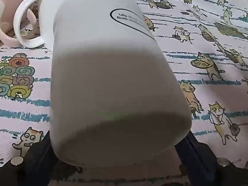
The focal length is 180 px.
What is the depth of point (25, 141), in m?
0.119
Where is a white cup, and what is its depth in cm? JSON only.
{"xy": [110, 69], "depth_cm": 7.5}
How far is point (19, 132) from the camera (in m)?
0.124
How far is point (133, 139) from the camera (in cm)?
7.6
